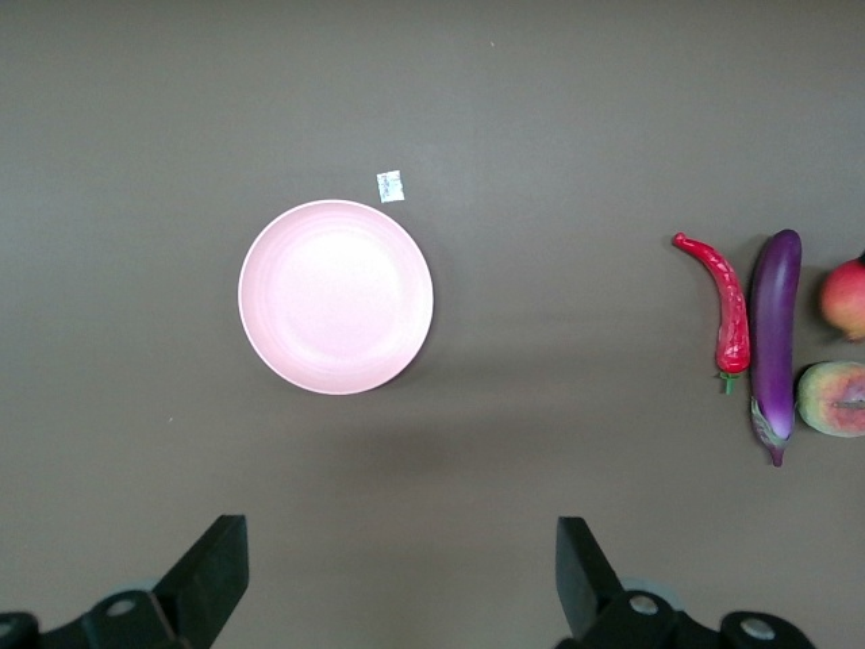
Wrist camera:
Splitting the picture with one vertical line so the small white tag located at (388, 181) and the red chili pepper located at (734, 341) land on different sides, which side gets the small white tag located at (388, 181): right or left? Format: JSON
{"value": "left"}

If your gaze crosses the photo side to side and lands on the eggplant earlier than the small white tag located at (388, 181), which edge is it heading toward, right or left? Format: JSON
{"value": "left"}

